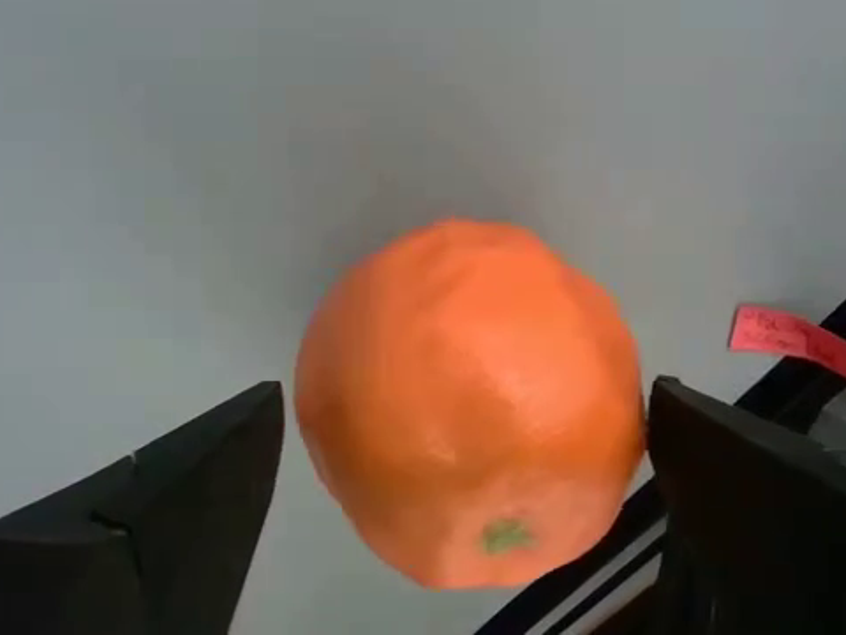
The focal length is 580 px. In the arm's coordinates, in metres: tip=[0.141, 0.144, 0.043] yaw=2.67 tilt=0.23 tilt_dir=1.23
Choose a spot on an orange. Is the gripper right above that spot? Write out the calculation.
Orange: at (469, 399)
Going straight down, the gripper lands at: (478, 409)
Offset right in the image ≈ -0.004 m
Offset up in the image ≈ 0.019 m
Image right, in the arm's axes = (cos(yaw), sin(yaw)) = (cos(2.67), sin(2.67)) = (-0.891, 0.454)
Image up, in the arm's axes = (-sin(yaw), cos(yaw)) = (-0.454, -0.891)
Move = offset right · image right + offset up · image up = -0.004 · (-0.891, 0.454) + 0.019 · (-0.454, -0.891) = (-0.005, -0.019) m
Target = tip + move = (0.141, 0.144) + (-0.005, -0.019) = (0.136, 0.125) m
Distance to move = √((-0.005)² + (-0.019)²) = 0.01965 m
Lined up (within 0.02 m)? 0.01965 < 0.02, so yes
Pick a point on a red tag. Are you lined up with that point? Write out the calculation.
Red tag: at (797, 339)
Going straight down, the gripper lands at: (478, 409)
Offset right in the image ≈ 0.097 m
Offset up in the image ≈ -0.020 m (as if seen from straight overhead; perspective puts the point's pixel above the landing spot)
Image right, in the arm's axes = (cos(yaw), sin(yaw)) = (cos(2.67), sin(2.67)) = (-0.891, 0.454)
Image up, in the arm's axes = (-sin(yaw), cos(yaw)) = (-0.454, -0.891)
Move = offset right · image right + offset up · image up = 0.097 · (-0.891, 0.454) + (-0.020) · (-0.454, -0.891) = (-0.077, 0.062) m
Target = tip + move = (0.141, 0.144) + (-0.077, 0.062) = (0.064, 0.206) m
Distance to move = √((-0.077)² + 0.062²) = 0.099 m
Lined up (within 0.02 m)? 0.099 ≥ 0.02, so no
